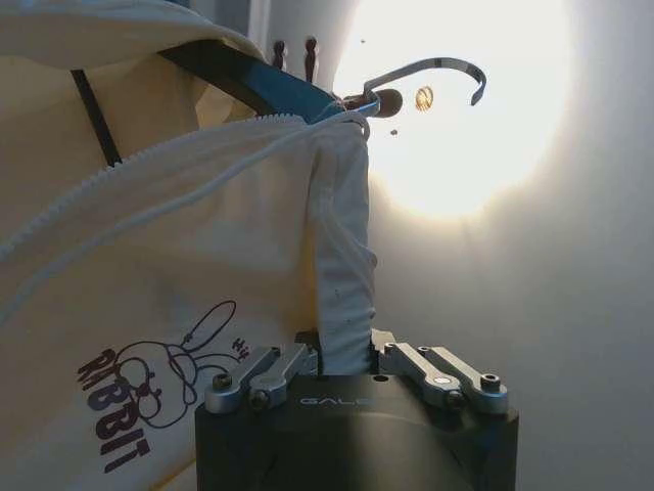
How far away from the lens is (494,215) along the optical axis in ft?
3.208

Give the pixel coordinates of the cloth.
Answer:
[185,257]
